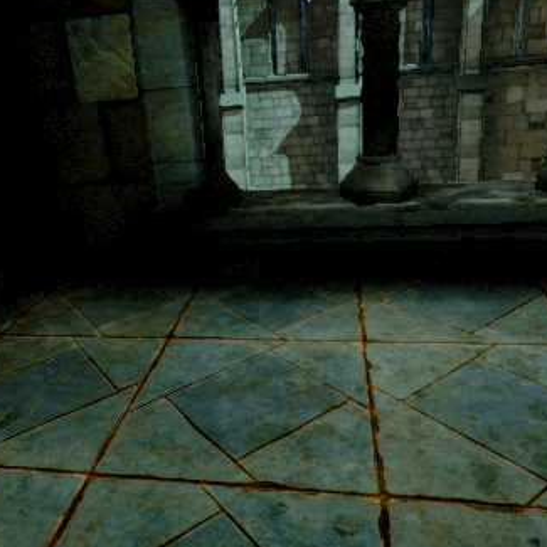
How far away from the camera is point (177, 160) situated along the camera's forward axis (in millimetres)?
2840

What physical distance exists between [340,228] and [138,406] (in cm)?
142

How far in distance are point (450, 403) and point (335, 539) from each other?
72 centimetres

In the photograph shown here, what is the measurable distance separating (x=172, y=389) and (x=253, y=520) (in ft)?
2.32

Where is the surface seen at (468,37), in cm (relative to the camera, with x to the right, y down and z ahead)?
(565, -698, 1629)

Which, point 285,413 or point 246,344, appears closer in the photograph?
point 285,413

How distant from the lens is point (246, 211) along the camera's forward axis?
9.37 feet

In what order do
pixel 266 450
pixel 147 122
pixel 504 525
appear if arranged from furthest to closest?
pixel 147 122, pixel 266 450, pixel 504 525

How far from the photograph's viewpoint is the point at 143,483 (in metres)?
1.61

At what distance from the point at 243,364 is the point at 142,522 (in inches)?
33.0

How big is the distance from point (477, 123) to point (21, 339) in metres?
16.9

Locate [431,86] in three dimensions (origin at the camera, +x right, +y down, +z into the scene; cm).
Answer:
(483, -586, 1717)

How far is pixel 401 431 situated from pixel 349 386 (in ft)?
0.96

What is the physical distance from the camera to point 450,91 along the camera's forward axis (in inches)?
675

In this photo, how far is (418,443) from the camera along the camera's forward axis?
1.76 m

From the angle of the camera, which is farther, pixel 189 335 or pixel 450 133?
pixel 450 133

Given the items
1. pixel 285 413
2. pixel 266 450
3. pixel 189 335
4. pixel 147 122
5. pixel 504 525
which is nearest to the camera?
pixel 504 525

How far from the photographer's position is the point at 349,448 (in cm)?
174

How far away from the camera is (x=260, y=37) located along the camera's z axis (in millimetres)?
17070

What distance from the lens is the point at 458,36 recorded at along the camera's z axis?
16.6 m

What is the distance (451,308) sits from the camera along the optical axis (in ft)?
8.58

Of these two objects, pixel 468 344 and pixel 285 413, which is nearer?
pixel 285 413

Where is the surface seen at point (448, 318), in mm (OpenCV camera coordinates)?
(767, 198, 2523)
